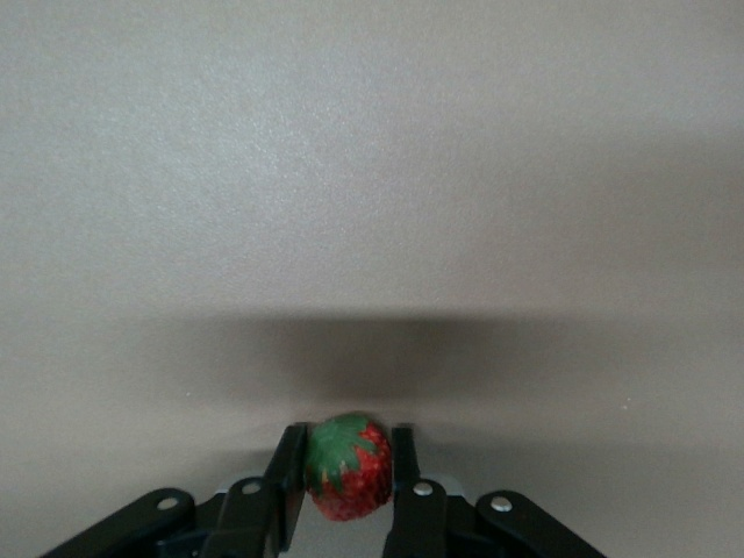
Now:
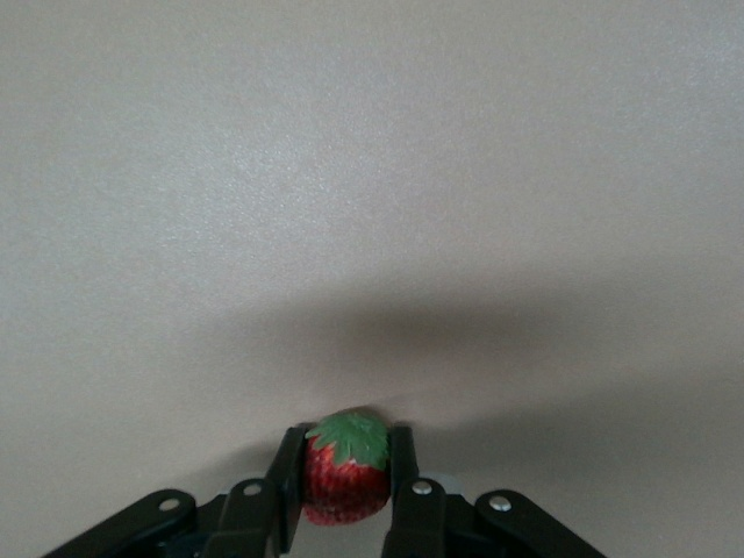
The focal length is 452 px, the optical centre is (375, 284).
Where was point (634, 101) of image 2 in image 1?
[597, 136]
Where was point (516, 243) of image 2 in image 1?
[453, 234]
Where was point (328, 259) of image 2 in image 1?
[266, 192]
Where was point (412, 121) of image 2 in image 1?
[389, 84]
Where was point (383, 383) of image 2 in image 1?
[285, 330]
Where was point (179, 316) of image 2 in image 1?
[95, 202]
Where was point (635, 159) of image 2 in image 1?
[583, 190]
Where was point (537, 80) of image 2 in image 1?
[517, 86]
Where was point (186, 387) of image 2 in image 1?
[80, 277]
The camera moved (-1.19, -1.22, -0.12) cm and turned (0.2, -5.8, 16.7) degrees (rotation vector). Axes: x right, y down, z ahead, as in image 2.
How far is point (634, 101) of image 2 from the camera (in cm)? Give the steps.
Match in image 1: (597, 136)
Lens distortion: small
Corrected for the turn = (597, 136) rotated by (-0.2, 5.8, -16.7) degrees = (600, 63)
Disparity in y = 63 - 101 = -38 px
Pixels from centre = 63 - 284 = -221 px
Depth = (focal length × move down - pixels from centre × move ahead) / disparity = (452 × (-1.22) - (-221) × (-0.12)) / (-38) = (-551.44 - 26.52) / (-38) = -577.96 / (-38) = 15.2 cm
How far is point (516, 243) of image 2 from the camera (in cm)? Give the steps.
Match in image 1: (453, 234)
Lens distortion: small
Corrected for the turn = (453, 234) rotated by (-0.2, 5.8, -16.7) degrees = (482, 207)
Disparity in y = 207 - 243 = -36 px
Pixels from centre = 207 - 284 = -77 px
Depth = (focal length × move down - pixels from centre × move ahead) / disparity = (452 × (-1.22) - (-77) × (-0.12)) / (-36) = (-551.44 - 9.24) / (-36) = -560.68 / (-36) = 15.6 cm
